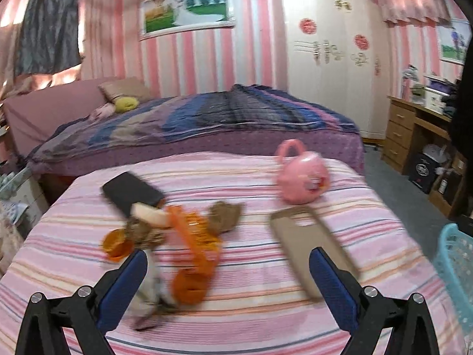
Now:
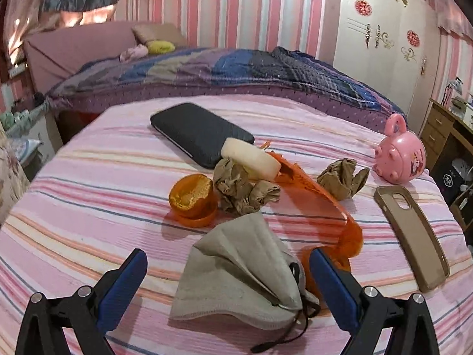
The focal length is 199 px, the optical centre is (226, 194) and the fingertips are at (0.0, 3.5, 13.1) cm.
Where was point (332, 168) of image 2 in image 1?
[209, 209]
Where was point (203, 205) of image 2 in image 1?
[121, 248]
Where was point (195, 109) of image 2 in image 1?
[129, 178]
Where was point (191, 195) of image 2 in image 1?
[114, 242]
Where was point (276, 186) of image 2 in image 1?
[159, 231]
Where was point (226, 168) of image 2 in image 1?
[131, 223]
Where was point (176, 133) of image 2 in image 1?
[116, 199]
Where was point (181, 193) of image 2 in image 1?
[109, 242]
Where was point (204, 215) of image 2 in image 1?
[123, 254]
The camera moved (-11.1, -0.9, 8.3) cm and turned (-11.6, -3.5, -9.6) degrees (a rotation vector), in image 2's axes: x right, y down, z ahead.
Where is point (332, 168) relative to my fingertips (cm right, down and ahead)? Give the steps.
Same point in image 1: (209, 209)
Lens distortion: too large to triangulate
Depth ≈ 17.7 cm
Right of the camera ≈ 10.6 cm
Down from the camera ≈ -2.6 cm
From the fingertips = (right, down, depth) - fingertips = (10.6, -2.6, 17.7) - (0.0, 3.5, 13.1) = (10.6, -6.1, 4.6) cm
Would the fingertips close on that exact spot? no
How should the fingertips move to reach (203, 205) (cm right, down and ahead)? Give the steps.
Same point in image 1: (121, 248)
Lens distortion: too large to triangulate
Depth ≈ 15.9 cm
Right of the camera = (x - centre x) * depth / focal length = (203 - 226) * 15.9 / 199 = -1.8 cm
Down from the camera = (y - centre y) * depth / focal length = (205 - 194) * 15.9 / 199 = 0.9 cm
From the fingertips = (right, down, depth) - fingertips = (-1.8, 0.9, 15.9) - (0.0, 3.5, 13.1) = (-1.8, -2.6, 2.8) cm
Would the fingertips close on that exact spot? no
